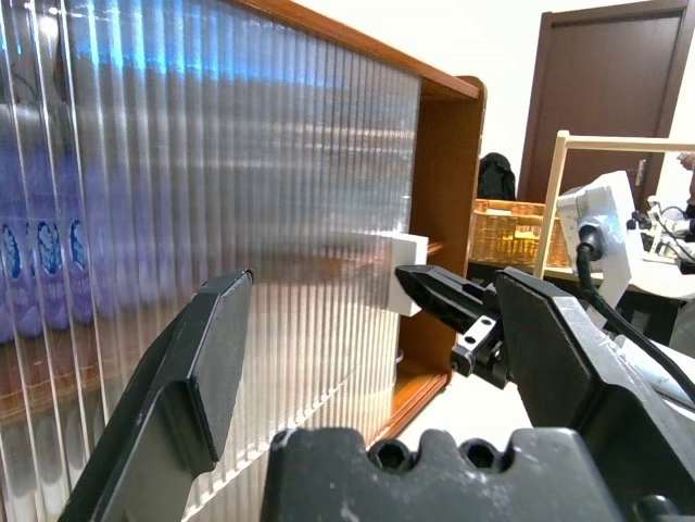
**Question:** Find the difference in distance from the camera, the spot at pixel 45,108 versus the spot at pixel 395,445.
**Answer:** 8.6 cm.

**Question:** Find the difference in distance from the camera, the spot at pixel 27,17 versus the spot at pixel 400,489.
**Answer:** 8.7 cm.

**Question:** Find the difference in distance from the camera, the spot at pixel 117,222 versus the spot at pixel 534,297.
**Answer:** 8.6 cm.

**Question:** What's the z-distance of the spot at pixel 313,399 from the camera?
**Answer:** 30.9 cm.

